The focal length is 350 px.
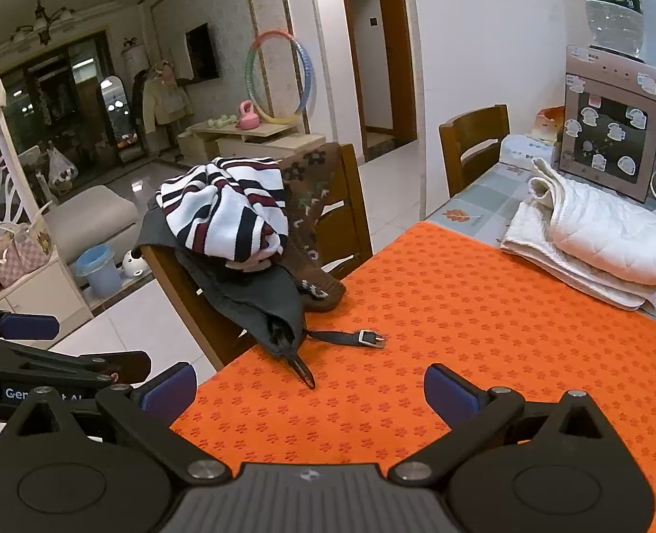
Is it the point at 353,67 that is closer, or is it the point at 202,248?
the point at 202,248

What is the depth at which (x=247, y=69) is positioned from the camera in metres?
3.002

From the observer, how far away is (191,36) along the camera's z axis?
10.423 feet

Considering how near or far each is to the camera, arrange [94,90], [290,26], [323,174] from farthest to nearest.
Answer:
1. [94,90]
2. [290,26]
3. [323,174]

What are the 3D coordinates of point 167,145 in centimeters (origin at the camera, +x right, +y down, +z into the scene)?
(-223.3, -172.6, 440.0)

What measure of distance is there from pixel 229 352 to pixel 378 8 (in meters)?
3.650

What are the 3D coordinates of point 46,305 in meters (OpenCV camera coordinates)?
(-1.693, 0.215, 1.626)

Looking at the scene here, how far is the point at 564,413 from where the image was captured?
0.067 m

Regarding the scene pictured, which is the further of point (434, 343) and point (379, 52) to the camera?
point (379, 52)

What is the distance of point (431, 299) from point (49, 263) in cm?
211.2

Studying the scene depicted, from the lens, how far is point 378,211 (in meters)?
2.263

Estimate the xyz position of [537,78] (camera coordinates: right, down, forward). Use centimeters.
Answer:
(65.2, -58.7, 84.1)

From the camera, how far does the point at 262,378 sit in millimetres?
384

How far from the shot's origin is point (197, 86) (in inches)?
147.82

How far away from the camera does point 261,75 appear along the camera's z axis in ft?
9.732

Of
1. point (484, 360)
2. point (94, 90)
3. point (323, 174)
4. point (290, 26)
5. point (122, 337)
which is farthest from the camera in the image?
point (94, 90)

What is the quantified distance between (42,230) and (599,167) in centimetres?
268.2

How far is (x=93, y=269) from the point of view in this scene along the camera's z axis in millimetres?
1889

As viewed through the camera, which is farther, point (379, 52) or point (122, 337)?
point (379, 52)

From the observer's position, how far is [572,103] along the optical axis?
660mm

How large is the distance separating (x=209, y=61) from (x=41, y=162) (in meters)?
2.103

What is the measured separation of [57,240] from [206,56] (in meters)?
2.622

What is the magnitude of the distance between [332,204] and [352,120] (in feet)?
8.281
